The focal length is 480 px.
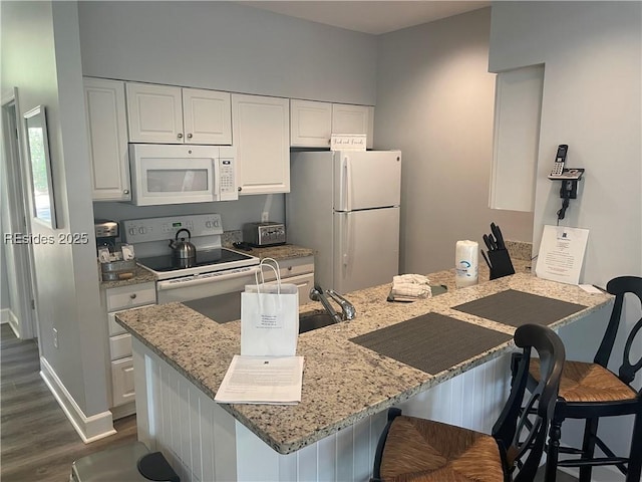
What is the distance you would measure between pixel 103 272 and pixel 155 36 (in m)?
1.54

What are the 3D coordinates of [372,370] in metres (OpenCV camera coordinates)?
(0.15, 0.36, 1.36)

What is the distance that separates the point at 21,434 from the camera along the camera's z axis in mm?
2871

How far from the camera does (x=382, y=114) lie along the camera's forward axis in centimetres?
428

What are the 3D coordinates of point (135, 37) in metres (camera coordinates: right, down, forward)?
(-1.16, -1.28, 3.01)

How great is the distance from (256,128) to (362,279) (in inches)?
56.9

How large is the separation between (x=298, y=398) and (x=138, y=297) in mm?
2031

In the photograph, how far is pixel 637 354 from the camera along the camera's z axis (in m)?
2.18

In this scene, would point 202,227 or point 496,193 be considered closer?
point 496,193

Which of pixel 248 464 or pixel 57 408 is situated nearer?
pixel 248 464

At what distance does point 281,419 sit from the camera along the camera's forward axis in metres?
1.10

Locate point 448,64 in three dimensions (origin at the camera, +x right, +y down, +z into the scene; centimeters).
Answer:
(98, -135, 367)

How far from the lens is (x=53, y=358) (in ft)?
11.0

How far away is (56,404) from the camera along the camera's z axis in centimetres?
322

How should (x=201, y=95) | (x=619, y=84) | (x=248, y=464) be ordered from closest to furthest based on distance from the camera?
(x=248, y=464) < (x=619, y=84) < (x=201, y=95)

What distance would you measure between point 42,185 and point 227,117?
1.27 metres

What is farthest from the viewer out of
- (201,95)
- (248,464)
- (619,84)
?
(201,95)

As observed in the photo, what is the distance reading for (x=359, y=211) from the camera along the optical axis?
374 cm

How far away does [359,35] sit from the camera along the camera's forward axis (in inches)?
161

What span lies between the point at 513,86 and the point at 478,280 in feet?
3.53

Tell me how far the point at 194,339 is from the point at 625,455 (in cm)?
209

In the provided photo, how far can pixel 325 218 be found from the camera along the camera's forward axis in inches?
149

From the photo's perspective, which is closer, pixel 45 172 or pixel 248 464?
pixel 248 464
